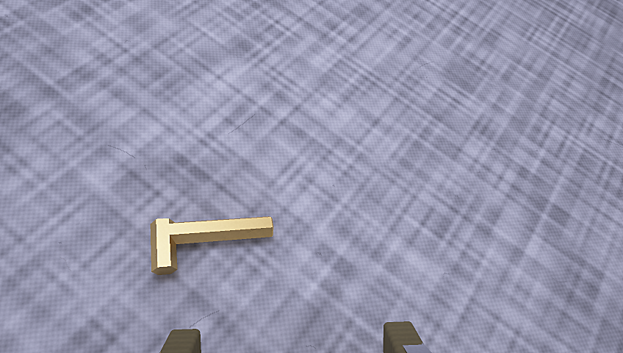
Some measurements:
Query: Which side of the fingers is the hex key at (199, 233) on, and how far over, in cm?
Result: left: 3.3 cm
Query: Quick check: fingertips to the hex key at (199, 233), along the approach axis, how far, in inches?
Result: 2.6 in
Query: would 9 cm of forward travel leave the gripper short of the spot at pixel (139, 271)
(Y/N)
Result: N
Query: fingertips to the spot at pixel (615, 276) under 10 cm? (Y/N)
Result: N
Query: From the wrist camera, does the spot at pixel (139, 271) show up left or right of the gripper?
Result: left
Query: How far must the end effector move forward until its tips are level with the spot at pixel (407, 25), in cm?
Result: 17.6 cm
